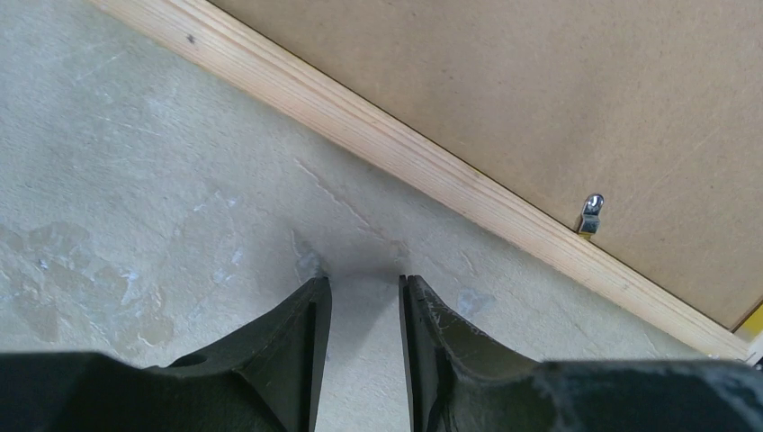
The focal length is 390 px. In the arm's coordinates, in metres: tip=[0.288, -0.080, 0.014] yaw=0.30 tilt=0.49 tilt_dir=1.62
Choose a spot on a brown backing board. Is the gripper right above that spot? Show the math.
Brown backing board: at (587, 96)
Going straight down, the gripper lands at: (365, 279)
Gap right in the image ≈ 0.078 m
Gap up in the image ≈ 0.069 m
Image right, in the arm's axes = (cos(yaw), sin(yaw)) = (cos(0.30), sin(0.30)) = (0.955, 0.296)
Image up, in the arm's axes = (-sin(yaw), cos(yaw)) = (-0.296, 0.955)
Move = gap right × image right + gap up × image up = 0.078 × (0.955, 0.296) + 0.069 × (-0.296, 0.955) = (0.054, 0.089) m
Target = tip + move = (0.288, -0.080) + (0.054, 0.089) = (0.342, 0.009) m
Length of the move = √(0.054² + 0.089²) = 0.104 m
Lined up (within 0.02 m)? 0.104 ≥ 0.02, so no
